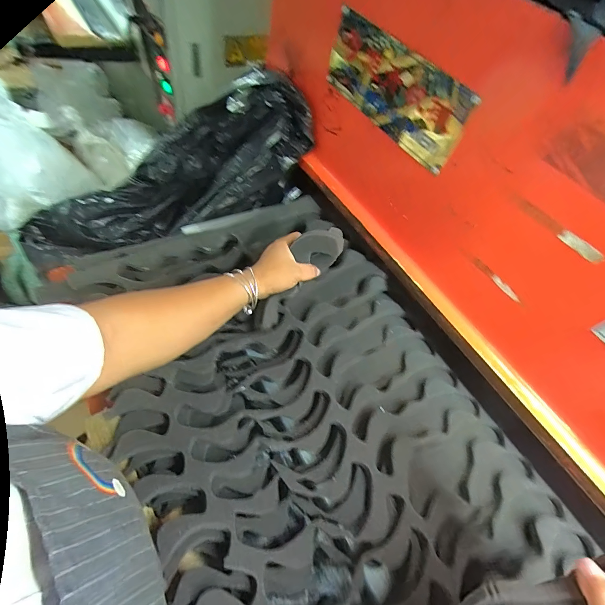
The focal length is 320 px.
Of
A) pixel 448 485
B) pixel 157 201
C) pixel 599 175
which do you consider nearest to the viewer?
pixel 599 175

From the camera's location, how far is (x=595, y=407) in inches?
15.90

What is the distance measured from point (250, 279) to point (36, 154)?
44.56 inches

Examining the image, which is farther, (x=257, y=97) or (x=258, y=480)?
(x=257, y=97)

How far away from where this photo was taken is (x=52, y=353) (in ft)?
0.932

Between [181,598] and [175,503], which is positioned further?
[175,503]

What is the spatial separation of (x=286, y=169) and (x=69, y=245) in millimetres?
636

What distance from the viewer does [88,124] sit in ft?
4.224

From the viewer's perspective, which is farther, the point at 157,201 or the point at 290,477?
the point at 157,201

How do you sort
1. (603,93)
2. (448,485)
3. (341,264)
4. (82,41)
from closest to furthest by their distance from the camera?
(603,93)
(448,485)
(341,264)
(82,41)

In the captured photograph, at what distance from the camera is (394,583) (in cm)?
37.1

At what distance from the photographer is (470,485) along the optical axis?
44.4 centimetres

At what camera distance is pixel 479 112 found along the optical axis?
0.392 metres

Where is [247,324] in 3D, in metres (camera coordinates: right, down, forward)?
(-0.093, 0.037, 0.548)

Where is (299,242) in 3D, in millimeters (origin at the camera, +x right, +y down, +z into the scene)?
(-4, -89, 481)

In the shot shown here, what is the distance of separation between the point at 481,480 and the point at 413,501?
0.113 metres

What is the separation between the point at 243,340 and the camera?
501mm

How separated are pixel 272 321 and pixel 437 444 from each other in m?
0.303

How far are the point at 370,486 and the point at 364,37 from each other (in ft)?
2.185

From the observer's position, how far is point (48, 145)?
3.813 feet

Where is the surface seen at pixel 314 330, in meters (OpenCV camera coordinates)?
(0.019, 0.046, 0.535)

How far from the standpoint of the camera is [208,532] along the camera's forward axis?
1.202 feet

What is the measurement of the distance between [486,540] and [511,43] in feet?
1.892
